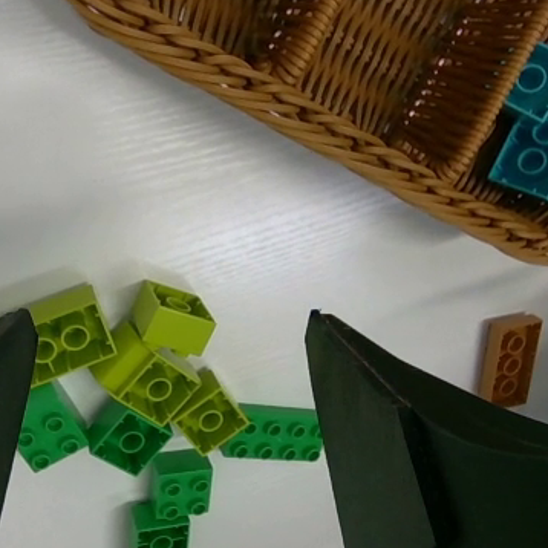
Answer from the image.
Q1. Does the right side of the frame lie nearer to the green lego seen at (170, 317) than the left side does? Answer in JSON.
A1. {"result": "no"}

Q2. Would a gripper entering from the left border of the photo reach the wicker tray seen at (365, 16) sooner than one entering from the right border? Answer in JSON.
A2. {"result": "no"}

